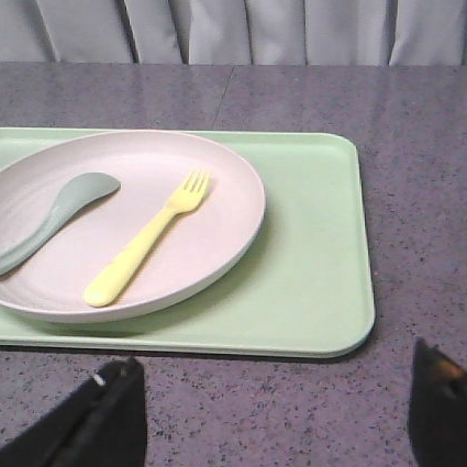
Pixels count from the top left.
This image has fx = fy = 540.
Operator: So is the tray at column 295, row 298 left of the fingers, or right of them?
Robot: right
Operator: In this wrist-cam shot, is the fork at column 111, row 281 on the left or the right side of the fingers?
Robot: left
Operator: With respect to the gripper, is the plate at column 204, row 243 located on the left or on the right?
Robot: left
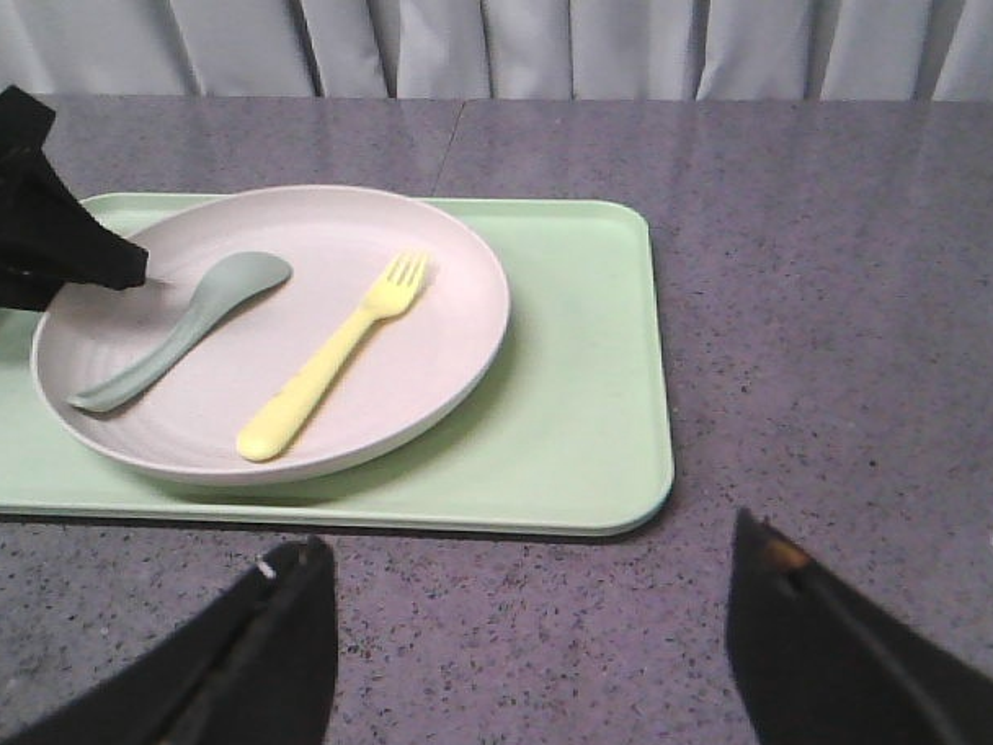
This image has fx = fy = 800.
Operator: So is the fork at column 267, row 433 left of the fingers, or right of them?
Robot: left
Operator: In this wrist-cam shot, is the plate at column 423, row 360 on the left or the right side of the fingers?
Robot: left
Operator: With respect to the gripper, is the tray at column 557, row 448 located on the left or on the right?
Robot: right
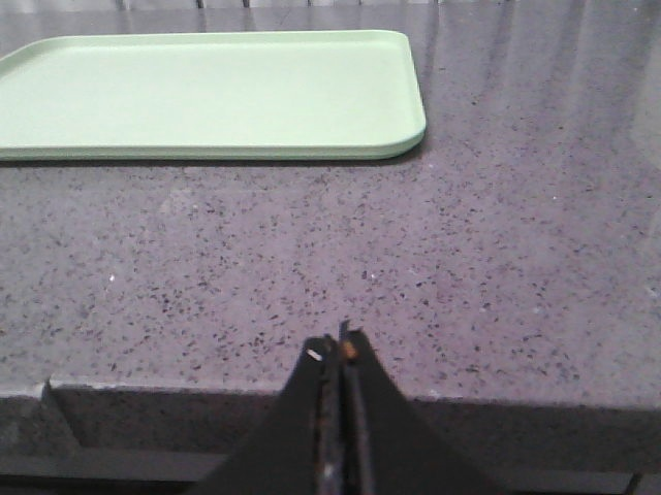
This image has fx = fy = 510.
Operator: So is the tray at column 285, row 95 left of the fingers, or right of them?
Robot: left
